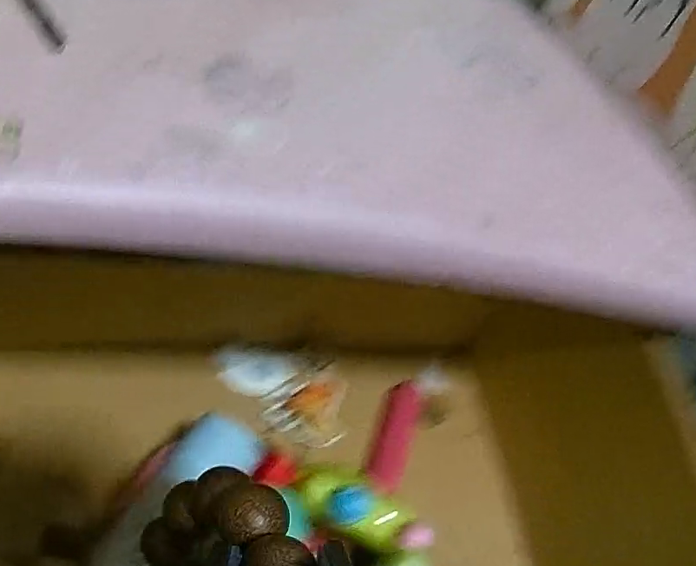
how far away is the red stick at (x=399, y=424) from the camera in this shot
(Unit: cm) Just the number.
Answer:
37.3
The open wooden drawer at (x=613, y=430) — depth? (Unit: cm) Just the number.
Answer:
31.8
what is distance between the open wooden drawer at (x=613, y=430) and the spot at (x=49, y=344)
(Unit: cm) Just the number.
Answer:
30.3
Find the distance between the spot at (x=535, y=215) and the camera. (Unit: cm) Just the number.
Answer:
23.4
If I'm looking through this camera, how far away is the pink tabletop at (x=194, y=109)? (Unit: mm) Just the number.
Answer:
192
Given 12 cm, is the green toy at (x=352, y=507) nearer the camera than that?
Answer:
no
